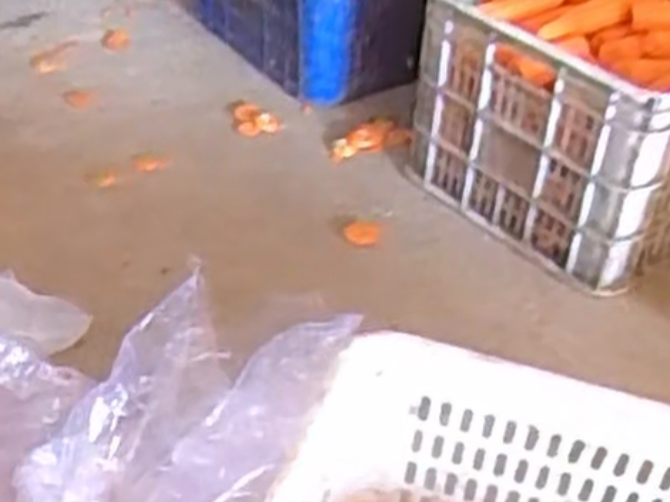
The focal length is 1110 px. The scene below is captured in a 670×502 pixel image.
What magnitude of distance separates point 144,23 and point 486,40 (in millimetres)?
662

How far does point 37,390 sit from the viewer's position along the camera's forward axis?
881 mm

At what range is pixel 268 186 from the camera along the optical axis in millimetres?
1445

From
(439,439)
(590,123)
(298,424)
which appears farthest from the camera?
(590,123)

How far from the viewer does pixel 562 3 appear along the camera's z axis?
1.37 meters

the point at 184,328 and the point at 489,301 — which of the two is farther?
the point at 489,301

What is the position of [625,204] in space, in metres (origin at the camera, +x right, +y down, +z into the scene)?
(0.310, -0.048, 1.251)

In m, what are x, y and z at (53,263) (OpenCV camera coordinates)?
(-0.329, 0.014, 1.267)

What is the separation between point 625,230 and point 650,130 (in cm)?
12.9

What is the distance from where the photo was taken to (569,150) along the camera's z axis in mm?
1262

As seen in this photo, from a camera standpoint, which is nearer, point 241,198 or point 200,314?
point 200,314

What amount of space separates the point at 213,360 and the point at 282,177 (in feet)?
1.97

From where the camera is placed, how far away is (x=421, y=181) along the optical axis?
4.788ft

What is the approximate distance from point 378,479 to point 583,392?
19.4cm

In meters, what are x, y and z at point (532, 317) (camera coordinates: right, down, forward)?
(0.219, 0.076, 1.276)

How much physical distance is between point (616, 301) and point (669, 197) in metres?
0.13

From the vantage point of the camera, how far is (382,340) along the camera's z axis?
82.7cm

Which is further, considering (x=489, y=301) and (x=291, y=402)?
(x=489, y=301)

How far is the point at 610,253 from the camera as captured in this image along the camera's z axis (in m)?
1.29

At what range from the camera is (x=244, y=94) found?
1584mm

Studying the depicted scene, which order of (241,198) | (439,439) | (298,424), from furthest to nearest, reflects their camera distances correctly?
(241,198), (439,439), (298,424)

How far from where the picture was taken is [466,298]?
130.0 centimetres

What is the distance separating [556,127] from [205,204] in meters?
0.43
